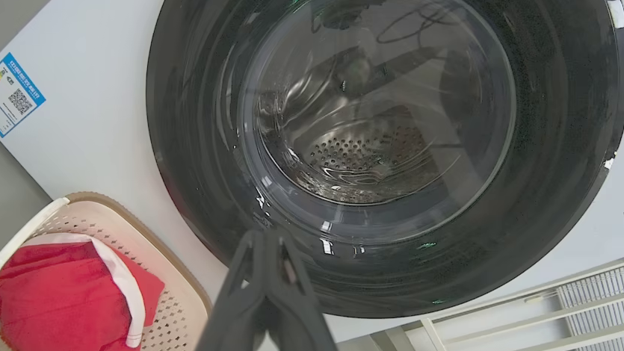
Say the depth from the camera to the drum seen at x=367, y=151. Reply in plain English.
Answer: 41.9 centimetres, roughly.
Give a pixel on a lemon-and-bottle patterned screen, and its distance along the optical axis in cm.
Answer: I don't see a lemon-and-bottle patterned screen.
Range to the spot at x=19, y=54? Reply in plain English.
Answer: It's 34.9 centimetres away.
